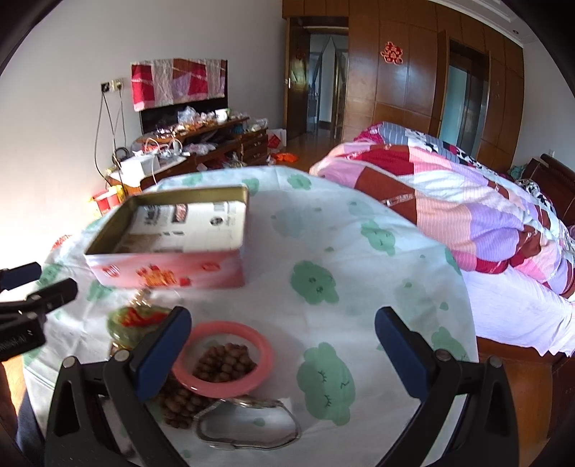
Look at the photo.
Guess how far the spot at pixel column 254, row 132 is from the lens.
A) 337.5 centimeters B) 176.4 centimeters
B
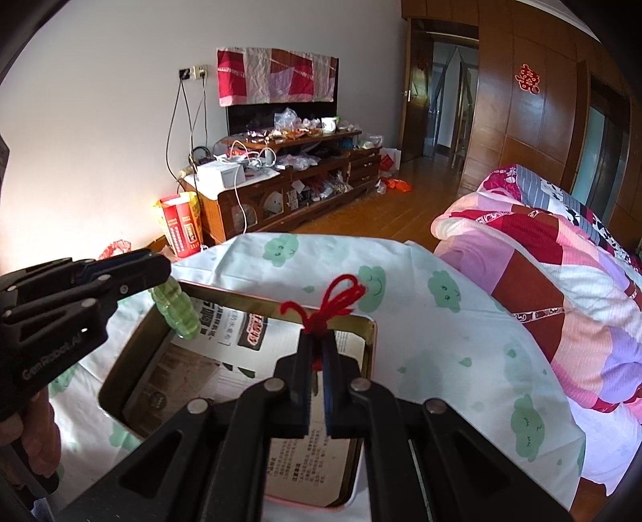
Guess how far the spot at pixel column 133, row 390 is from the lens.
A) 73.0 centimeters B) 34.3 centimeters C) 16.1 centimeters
C
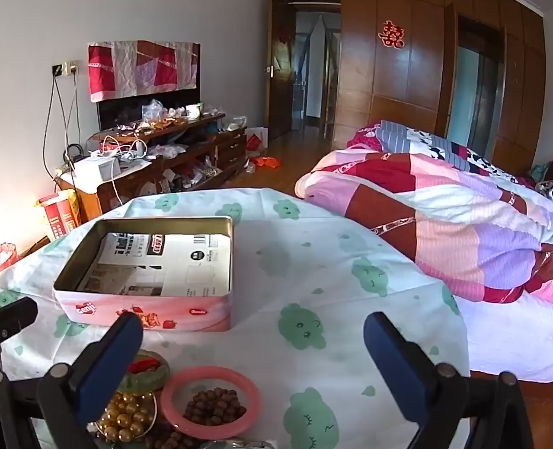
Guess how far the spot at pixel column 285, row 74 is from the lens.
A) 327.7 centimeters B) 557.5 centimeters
A
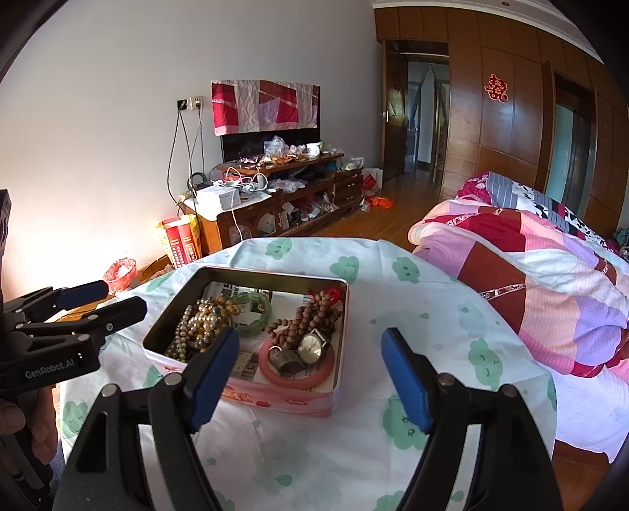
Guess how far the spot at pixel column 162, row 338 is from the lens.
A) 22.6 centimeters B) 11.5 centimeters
A
